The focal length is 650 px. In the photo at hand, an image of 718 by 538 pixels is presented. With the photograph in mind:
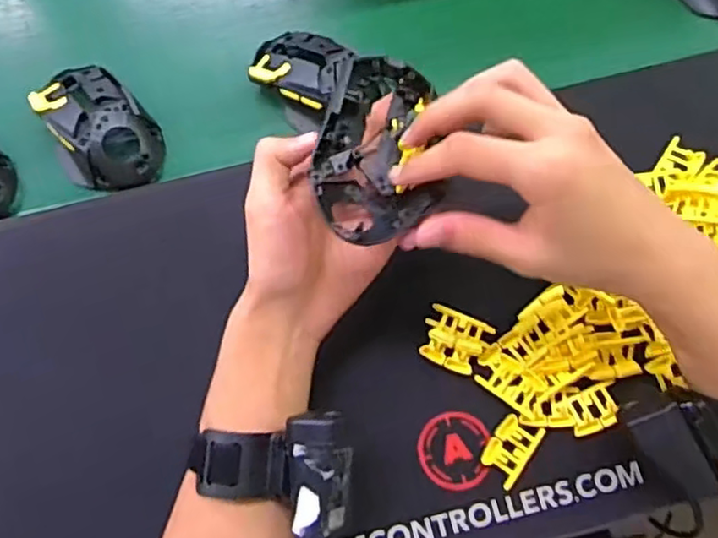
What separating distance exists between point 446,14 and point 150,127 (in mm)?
327

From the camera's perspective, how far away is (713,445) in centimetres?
37.3

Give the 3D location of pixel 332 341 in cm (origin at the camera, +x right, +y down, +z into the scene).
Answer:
(-1.9, 5.2, 46.8)

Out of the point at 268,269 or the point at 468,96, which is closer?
the point at 468,96

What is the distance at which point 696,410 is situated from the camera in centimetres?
37.1

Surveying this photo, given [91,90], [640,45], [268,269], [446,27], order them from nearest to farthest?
[268,269], [91,90], [640,45], [446,27]

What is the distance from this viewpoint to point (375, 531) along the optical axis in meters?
0.42

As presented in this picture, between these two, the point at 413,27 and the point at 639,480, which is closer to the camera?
the point at 639,480

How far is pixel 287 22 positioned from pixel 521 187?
31.0 cm

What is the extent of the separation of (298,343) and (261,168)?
0.10m

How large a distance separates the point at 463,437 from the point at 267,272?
17.2 cm

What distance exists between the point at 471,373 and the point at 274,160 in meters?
0.19

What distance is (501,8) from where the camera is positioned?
2.072ft

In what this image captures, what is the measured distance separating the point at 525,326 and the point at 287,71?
0.26 meters

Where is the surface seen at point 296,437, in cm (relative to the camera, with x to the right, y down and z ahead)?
(-3.4, 9.3, 36.2)

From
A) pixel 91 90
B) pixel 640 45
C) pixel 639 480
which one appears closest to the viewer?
pixel 639 480

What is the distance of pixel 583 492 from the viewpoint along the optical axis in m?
0.41

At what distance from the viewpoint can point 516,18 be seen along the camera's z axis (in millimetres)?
629

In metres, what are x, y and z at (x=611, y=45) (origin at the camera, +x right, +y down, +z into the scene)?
(0.236, -0.210, 0.596)

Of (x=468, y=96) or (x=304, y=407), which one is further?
(x=304, y=407)

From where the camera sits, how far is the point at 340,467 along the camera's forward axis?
35.7 cm

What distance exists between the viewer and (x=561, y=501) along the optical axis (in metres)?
0.41

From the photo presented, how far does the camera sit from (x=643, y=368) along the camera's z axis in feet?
1.40
